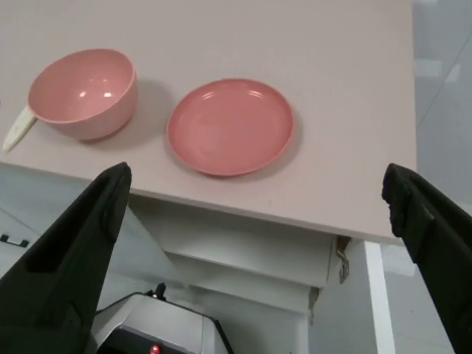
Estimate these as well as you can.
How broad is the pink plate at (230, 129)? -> 0.169 meters
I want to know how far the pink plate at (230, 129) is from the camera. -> 0.461 meters
